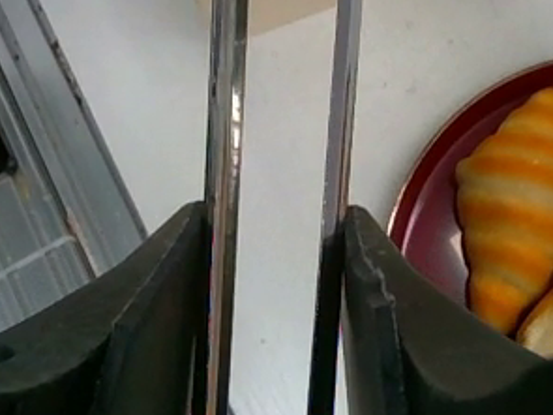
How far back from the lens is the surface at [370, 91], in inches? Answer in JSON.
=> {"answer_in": 19.6}
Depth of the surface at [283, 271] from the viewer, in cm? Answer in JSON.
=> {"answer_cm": 48.6}
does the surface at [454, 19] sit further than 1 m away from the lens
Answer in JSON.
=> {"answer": false}
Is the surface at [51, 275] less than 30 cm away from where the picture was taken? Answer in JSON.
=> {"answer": false}
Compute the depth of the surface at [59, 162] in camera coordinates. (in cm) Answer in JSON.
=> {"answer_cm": 53.1}
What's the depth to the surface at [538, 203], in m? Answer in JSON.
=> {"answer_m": 0.420}
